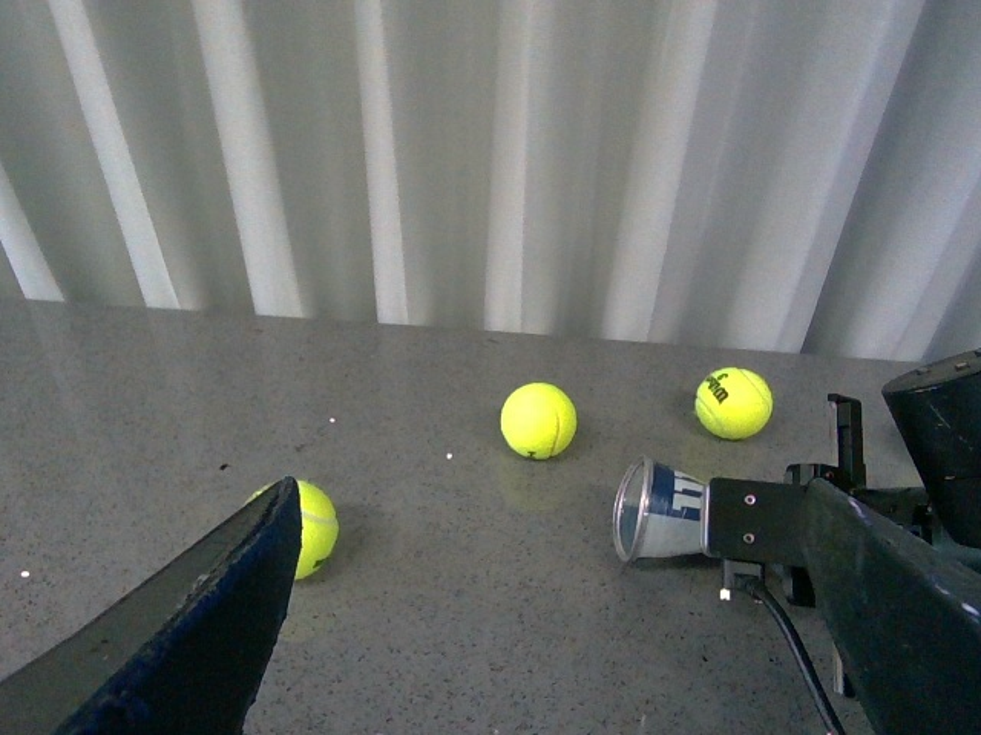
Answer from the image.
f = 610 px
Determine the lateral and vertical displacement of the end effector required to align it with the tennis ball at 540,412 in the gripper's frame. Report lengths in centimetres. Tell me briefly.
Move 3.5 centimetres to the right and 21.8 centimetres down.
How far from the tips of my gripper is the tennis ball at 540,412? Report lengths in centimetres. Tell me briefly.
About 42.2 centimetres straight-line.
